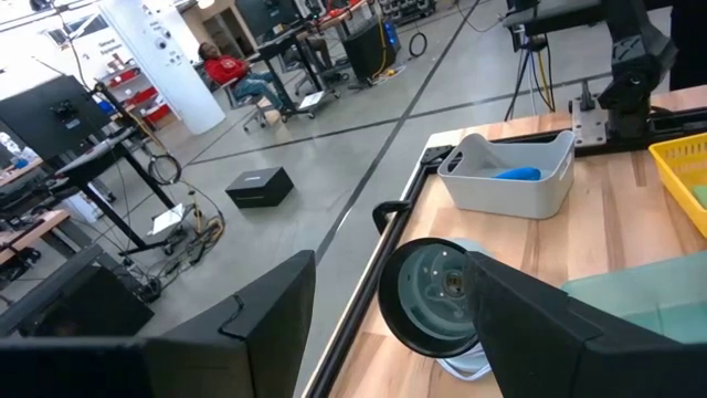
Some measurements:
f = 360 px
Quick one: depth of the surface at column 0, row 239? Reply in plain English.
It's about 6.8 ft away.

Quick one: depth of the surface at column 225, row 264? Reply in plain English.
Approximately 8.2 ft.

Let me check the distance from the surface at column 82, row 121 to the surface at column 476, row 24. Reply in plain English.
Roughly 13.6 ft.

closer one? the surface at column 652, row 325 / the surface at column 399, row 166
Reply in plain English.
The surface at column 652, row 325.

Is the surface at column 476, row 24 more in the foreground than the surface at column 82, row 121?
Nope.

